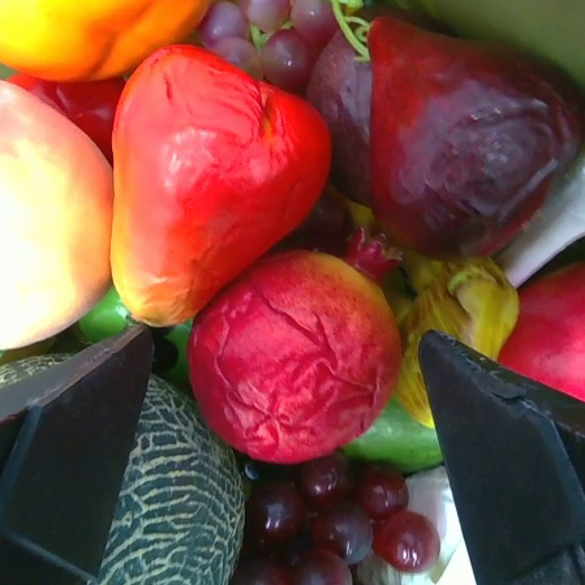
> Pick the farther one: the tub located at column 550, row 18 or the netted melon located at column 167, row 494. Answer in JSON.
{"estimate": "netted melon"}
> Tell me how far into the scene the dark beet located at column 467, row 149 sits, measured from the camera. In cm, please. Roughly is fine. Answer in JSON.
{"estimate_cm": 11}
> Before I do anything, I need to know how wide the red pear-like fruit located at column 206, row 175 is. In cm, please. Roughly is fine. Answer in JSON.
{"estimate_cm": 5}
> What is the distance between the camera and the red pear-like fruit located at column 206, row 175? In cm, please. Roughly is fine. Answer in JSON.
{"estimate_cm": 12}
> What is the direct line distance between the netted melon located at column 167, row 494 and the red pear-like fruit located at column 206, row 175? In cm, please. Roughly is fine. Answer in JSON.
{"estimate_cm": 9}
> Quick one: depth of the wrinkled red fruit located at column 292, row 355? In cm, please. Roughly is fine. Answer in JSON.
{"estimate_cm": 13}
